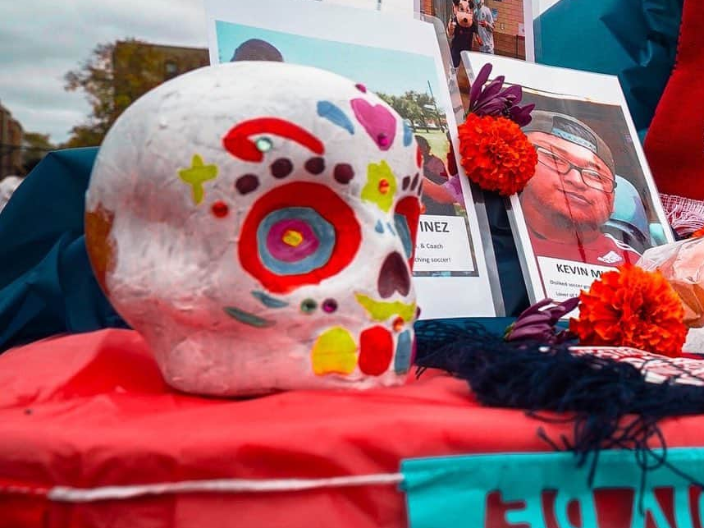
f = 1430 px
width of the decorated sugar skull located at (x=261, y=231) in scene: 7.6in
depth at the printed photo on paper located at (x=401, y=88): 45.6in
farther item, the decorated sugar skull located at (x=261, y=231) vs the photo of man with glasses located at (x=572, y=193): the photo of man with glasses
